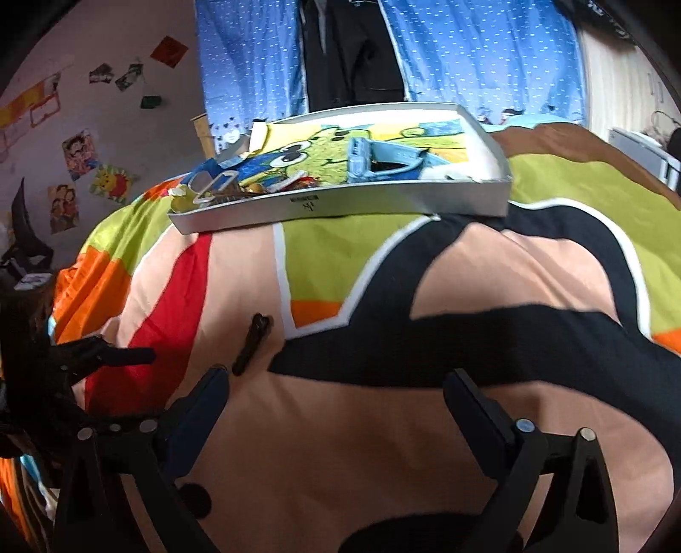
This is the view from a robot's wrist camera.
Prompt: Where along the depth axis is the surface at <321, 390>, counting from the camera (mm)?
Response: 170 mm

Prompt: Does the surface at <382, 336> or the surface at <293, 89> sit farther from the camera?
Response: The surface at <293, 89>

Prompt: Check whether the distance from the camera to the surface at <263, 267> is below 300 mm. True or false?
Response: True

Prompt: How far does the surface at <317, 391> lie from the point of view of this shot (mm)?
Response: 171 mm

Prompt: Tell me the distance between the camera and the surface at <360, 305>. Use mm.
Response: 176 mm

